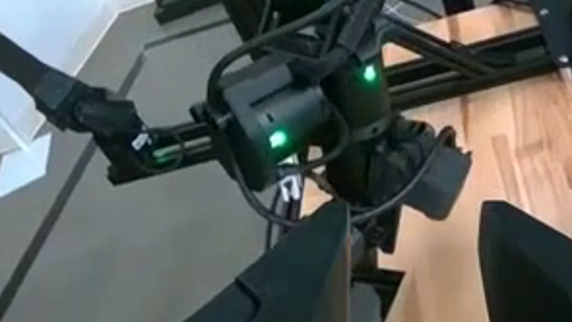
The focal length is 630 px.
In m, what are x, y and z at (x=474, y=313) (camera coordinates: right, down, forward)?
(0.152, 0.122, 0.499)

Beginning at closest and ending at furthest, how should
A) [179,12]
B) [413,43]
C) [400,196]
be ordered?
[400,196] → [413,43] → [179,12]

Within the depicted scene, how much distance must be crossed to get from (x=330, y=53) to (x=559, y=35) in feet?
1.324

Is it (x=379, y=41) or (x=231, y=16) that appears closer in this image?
(x=379, y=41)

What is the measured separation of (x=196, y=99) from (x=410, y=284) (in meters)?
2.268

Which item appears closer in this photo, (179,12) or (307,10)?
(307,10)

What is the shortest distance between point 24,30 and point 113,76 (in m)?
0.475

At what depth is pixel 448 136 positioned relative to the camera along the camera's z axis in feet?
1.577

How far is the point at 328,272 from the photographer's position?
3.14 inches

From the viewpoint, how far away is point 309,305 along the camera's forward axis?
7.0 centimetres

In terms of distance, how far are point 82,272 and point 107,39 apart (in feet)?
6.305

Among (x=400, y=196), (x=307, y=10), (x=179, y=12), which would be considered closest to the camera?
(x=307, y=10)

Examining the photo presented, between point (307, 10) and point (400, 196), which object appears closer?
point (307, 10)

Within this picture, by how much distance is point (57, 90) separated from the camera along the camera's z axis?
0.790 metres

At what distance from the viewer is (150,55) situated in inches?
130.65

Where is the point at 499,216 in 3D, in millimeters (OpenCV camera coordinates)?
(33, 9, 95)

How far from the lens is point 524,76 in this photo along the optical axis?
0.677 m

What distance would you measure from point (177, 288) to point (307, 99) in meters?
1.604

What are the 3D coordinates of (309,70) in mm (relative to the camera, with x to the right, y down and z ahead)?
(16, -58, 398)

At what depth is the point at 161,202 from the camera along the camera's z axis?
2.301 meters

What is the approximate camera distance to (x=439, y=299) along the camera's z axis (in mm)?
522

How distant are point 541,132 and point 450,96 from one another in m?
0.130

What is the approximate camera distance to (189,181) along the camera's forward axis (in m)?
2.321
